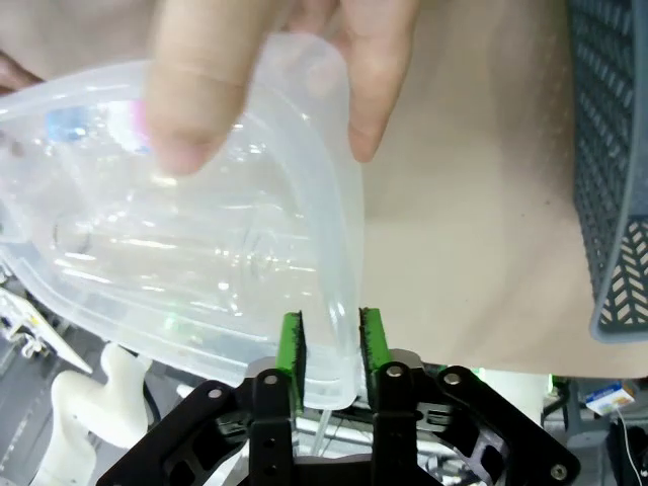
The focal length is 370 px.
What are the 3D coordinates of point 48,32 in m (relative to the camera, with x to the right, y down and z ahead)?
(-0.310, -0.244, 0.274)

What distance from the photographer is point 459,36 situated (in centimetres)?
20.9

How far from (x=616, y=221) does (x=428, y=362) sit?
0.390 meters

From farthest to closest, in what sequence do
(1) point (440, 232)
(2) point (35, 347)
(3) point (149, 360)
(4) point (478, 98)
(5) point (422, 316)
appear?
1. (2) point (35, 347)
2. (3) point (149, 360)
3. (5) point (422, 316)
4. (1) point (440, 232)
5. (4) point (478, 98)

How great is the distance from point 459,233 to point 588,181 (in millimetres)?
139

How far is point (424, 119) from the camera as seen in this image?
0.263 m

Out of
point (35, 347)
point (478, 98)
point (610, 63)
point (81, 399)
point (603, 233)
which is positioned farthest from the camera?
point (35, 347)

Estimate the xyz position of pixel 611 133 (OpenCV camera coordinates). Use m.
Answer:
(0.149, -0.061, 0.144)

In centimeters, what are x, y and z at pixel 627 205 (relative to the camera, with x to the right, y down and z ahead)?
(14.4, -2.2, 13.2)

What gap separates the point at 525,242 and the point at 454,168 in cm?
10.6

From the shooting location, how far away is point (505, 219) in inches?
11.89

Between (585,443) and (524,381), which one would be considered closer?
(524,381)

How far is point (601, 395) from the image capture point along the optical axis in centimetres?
119.1

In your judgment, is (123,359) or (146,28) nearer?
(146,28)

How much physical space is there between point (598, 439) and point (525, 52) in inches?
100.11

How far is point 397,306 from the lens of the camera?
42.8 centimetres

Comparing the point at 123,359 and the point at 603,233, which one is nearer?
the point at 603,233

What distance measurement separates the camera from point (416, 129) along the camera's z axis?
0.270m

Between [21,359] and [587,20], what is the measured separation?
16.390 feet

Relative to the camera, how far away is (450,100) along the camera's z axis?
0.245 m

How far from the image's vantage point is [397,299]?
16.47 inches

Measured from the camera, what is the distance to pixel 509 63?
8.27 inches

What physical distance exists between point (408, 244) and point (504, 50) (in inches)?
8.05
